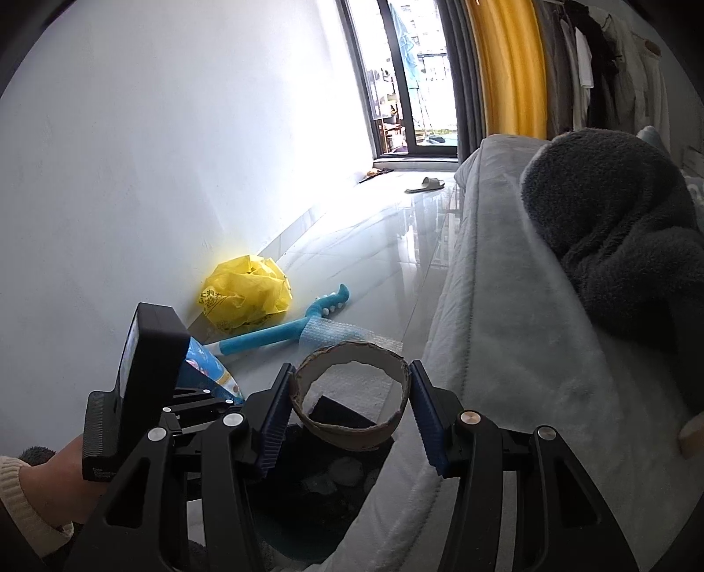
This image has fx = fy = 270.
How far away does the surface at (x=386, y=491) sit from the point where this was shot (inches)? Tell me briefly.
Looking through the camera, the surface at (x=386, y=491) is about 6.3 inches away.
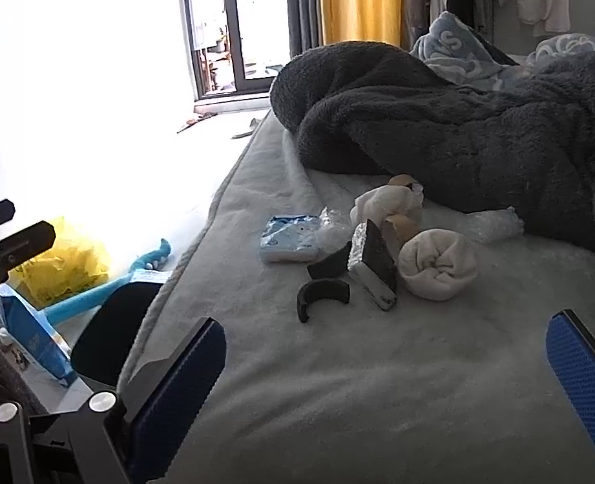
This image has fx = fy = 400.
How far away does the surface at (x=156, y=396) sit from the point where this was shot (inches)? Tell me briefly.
Looking through the camera, the surface at (x=156, y=396) is about 3.2 inches away.
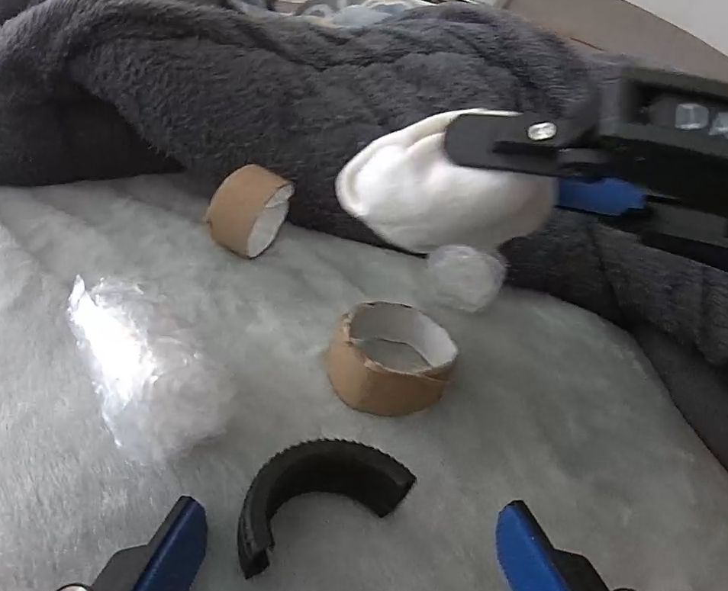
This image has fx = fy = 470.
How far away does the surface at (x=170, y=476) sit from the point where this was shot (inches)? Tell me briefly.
Looking through the camera, the surface at (x=170, y=476) is about 4.4 inches away.
